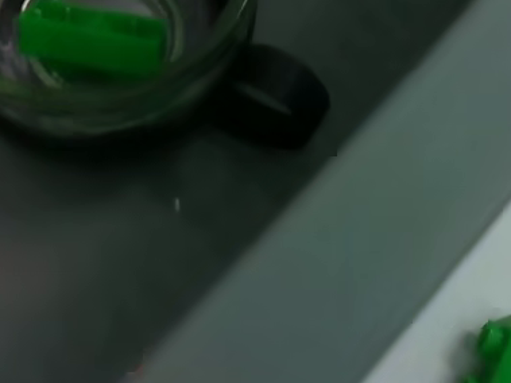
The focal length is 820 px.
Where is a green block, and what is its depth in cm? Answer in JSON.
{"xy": [92, 37], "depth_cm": 19.0}
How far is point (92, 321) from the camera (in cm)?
19.8
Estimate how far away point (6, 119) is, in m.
0.17
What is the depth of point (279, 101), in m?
0.17
